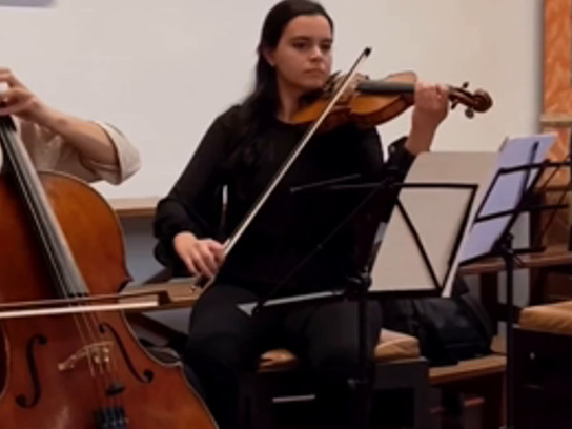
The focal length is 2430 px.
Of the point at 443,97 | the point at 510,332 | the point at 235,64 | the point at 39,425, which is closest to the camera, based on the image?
the point at 39,425

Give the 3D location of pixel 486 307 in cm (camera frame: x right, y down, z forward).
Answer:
(61, 28, 740)

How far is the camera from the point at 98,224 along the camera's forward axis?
12.5 feet

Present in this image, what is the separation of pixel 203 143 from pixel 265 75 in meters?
0.21

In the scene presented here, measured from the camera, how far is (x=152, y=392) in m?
3.59

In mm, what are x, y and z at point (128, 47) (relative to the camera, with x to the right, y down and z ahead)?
(-398, -422, 6158)

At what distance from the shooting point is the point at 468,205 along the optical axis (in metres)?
4.20

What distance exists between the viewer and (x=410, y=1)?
735cm

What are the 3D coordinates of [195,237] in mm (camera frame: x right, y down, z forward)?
(-171, 42, 4563)

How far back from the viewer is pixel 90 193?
383 cm

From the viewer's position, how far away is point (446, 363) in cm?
633

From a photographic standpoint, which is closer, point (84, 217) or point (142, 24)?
point (84, 217)

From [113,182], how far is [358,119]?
0.58 meters

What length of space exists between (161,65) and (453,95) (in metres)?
1.91

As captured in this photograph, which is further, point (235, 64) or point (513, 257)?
point (235, 64)

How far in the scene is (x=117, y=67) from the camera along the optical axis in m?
6.11

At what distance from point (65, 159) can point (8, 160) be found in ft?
1.64

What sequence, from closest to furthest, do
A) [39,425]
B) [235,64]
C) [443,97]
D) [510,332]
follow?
[39,425], [443,97], [510,332], [235,64]

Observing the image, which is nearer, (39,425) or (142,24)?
(39,425)

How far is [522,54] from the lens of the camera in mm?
7966

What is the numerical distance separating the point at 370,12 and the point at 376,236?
291 cm

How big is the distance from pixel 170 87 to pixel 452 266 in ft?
7.07

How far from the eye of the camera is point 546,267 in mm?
7255
